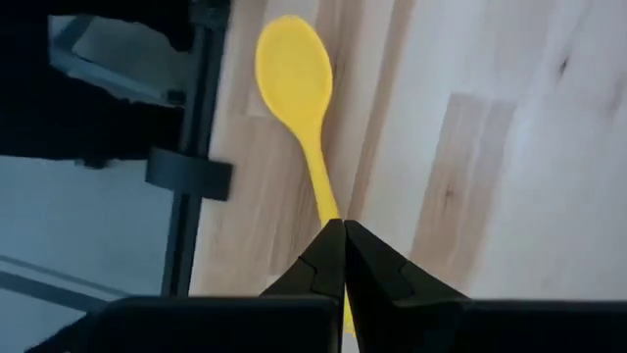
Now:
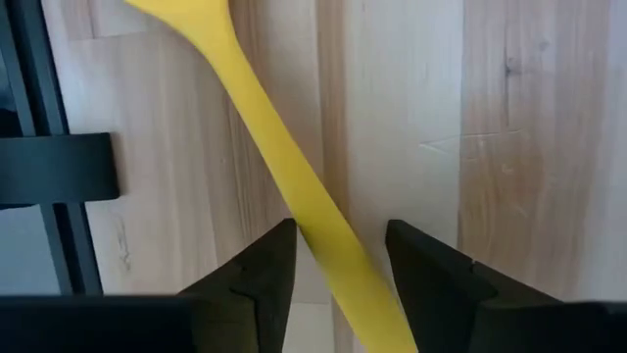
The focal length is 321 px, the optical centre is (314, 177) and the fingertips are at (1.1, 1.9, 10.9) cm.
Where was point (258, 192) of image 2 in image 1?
[307, 222]
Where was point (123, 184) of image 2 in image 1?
[230, 195]
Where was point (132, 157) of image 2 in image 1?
[240, 181]
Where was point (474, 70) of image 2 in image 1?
[432, 188]
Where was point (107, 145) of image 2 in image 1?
[229, 171]
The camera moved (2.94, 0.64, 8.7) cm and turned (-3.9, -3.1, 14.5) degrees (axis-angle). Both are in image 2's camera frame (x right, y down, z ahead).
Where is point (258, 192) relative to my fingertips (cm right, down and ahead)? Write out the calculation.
Match in image 1: (307, 222)
Lens distortion: small
With the camera's turn undone = (307, 222) rotated by (3.9, 3.1, -14.5) degrees = (333, 198)
Disparity in x = 333 - 258 = 75 px
Pixels from centre = 333 - 314 = 19 px
Depth = (focal length * move right - pixels from centre * move ahead) / disparity = (321 * 2.94 - 19 * 8.7) / 75 = (943.74 - 165.3) / 75 = 778.44 / 75 = 10.4 cm
Right of the camera = (x - centre x) * depth / focal length = (258 - 314) * 10.4 / 321 = -1.8 cm
Down from the camera = (y - centre y) * depth / focal length = (192 - 177) * 10.4 / 321 = 0.5 cm
Offset = (right, down, depth) - fingertips = (-1.8, 0.5, 10.4) - (1.1, 1.9, 10.9) = (-2.9, -1.4, -0.5) cm
Between the fingers? maybe
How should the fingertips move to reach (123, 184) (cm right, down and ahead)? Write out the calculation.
Match in image 1: (230, 195)
Lens distortion: small
With the camera's turn undone = (230, 195) rotated by (3.9, 3.1, -14.5) degrees = (253, 191)
Disparity in x = 253 - 123 = 130 px
Pixels from centre = 253 - 314 = -61 px
Depth = (focal length * move right - pixels from centre * move ahead) / disparity = (321 * 2.94 - (-61) * 8.7) / 130 = (943.74 - (-530.7)) / 130 = 1474.44 / 130 = 11.3 cm
Right of the camera = (x - centre x) * depth / focal length = (123 - 314) * 11.3 / 321 = -6.7 cm
Down from the camera = (y - centre y) * depth / focal length = (184 - 177) * 11.3 / 321 = 0.2 cm
Offset = (right, down, depth) - fingertips = (-6.7, 0.2, 11.3) - (1.1, 1.9, 10.9) = (-7.8, -1.7, 0.4) cm
Between the fingers? no
